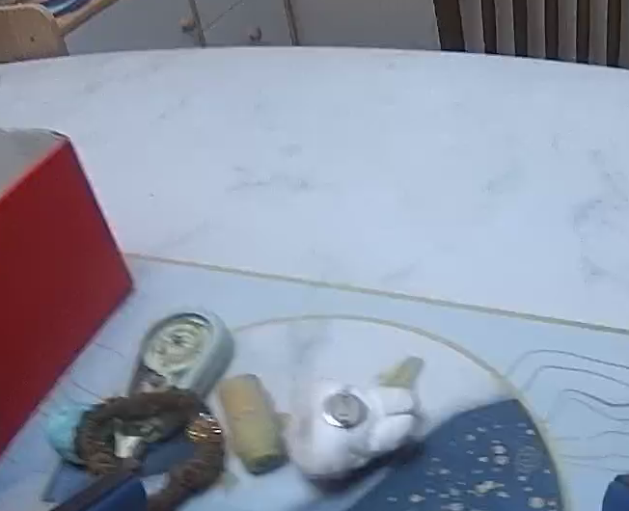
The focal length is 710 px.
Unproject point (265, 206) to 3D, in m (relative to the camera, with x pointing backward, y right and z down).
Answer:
(-0.475, -0.032, -0.032)

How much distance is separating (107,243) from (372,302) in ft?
0.52

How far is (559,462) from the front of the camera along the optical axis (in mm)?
283

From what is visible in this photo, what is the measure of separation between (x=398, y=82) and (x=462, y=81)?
52 mm

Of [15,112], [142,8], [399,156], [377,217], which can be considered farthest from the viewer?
[142,8]

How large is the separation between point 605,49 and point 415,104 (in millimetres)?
740

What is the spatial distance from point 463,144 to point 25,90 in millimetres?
528

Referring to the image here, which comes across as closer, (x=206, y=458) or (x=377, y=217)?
(x=206, y=458)

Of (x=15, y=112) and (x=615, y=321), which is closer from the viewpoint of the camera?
(x=615, y=321)

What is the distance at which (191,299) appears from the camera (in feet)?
1.36

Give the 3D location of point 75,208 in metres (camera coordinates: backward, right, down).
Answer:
(-0.381, -0.131, -0.027)

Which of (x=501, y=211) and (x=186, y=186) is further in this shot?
(x=186, y=186)

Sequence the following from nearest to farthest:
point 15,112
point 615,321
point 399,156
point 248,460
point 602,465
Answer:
point 602,465
point 248,460
point 615,321
point 399,156
point 15,112

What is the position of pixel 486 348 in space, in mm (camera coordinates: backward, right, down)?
(-342, 84, 45)

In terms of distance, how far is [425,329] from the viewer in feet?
1.18

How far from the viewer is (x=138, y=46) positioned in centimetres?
98.0

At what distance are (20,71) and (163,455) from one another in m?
0.66

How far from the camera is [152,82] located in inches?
26.92

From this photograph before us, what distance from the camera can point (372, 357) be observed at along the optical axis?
353mm

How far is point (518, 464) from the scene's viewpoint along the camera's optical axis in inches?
11.33

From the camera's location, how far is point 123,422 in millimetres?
326

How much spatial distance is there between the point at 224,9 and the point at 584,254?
94.0 cm

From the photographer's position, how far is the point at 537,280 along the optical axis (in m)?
0.37
